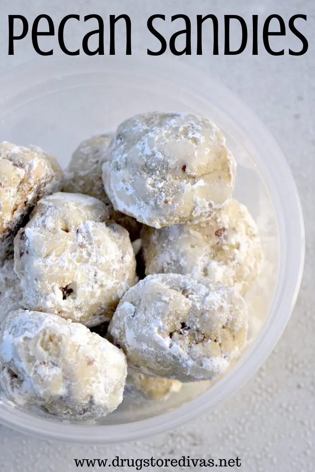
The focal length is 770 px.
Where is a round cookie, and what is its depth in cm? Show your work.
Pixel: (180, 327)
Edges: (109, 324), (246, 329)
Size in the image = sqrt((246 - 109)^2 + (329 - 324)^2) = 137 px
Actual size: about 3.8 cm
Distance = focal length * actual size / size in the image = 770 * 3.8 / 137 = 21.4 cm
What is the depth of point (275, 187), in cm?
25.7
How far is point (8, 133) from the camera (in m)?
0.279
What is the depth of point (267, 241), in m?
0.266
